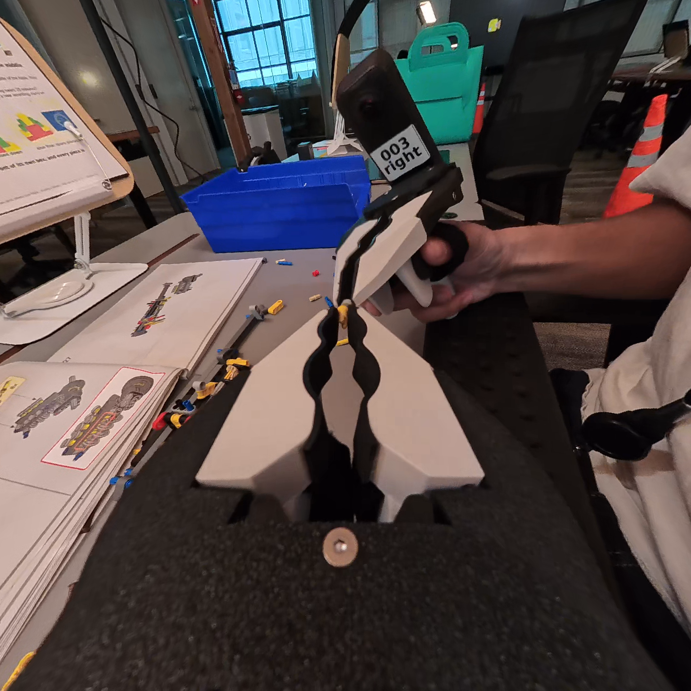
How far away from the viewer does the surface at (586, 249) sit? 0.26 meters
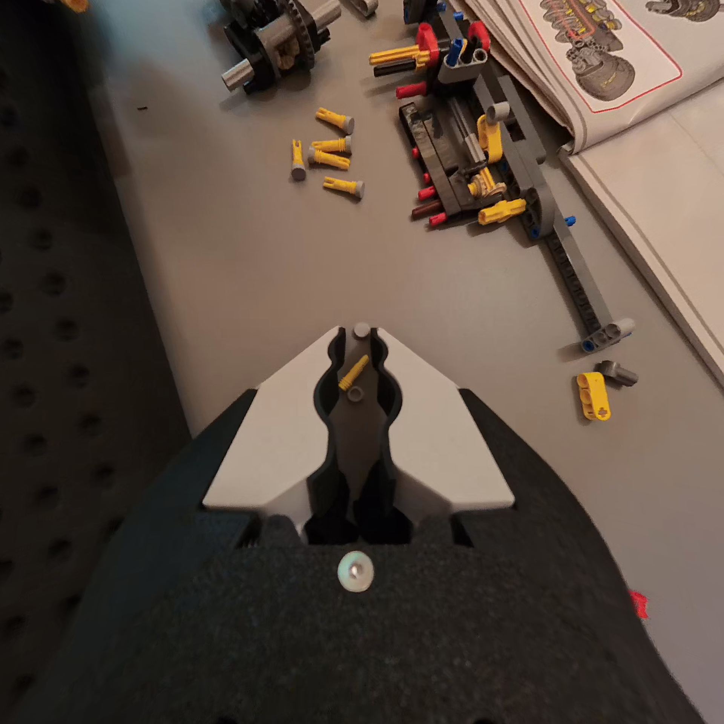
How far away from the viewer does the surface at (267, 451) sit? 0.07 meters
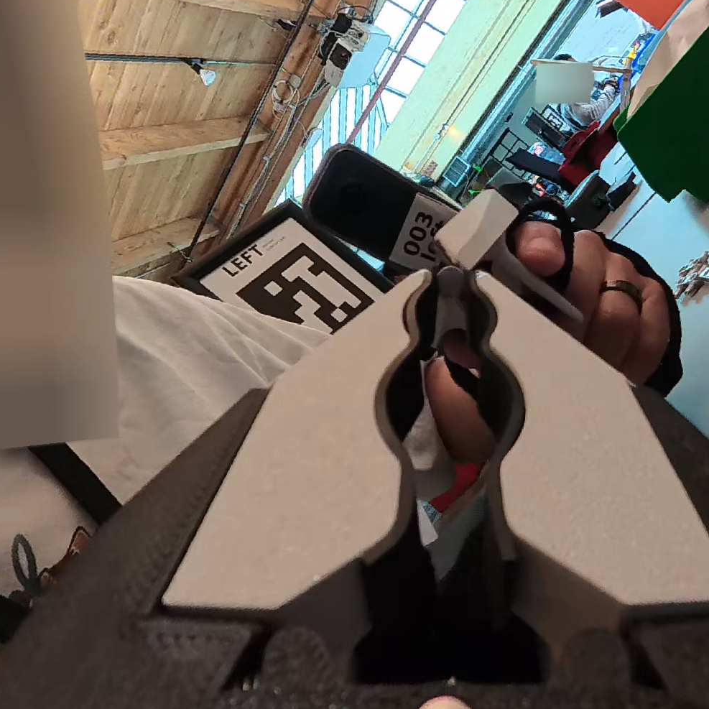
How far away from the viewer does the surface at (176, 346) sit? 0.40 meters
